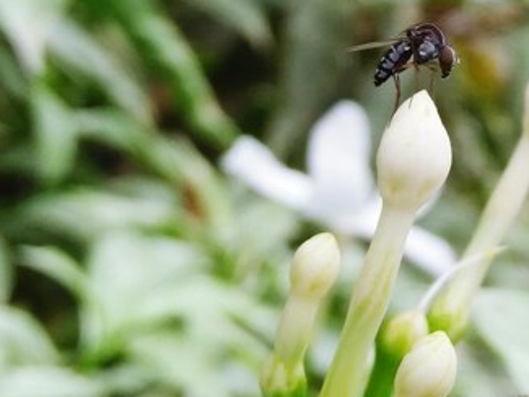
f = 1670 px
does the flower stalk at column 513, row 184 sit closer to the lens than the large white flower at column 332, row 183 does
yes

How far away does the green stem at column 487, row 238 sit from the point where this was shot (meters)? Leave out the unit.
0.135

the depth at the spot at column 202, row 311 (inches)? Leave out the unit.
7.7

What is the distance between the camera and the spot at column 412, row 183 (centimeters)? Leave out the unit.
11.8

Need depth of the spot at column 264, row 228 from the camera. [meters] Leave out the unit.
0.238

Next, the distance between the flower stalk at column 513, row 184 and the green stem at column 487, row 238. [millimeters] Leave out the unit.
5

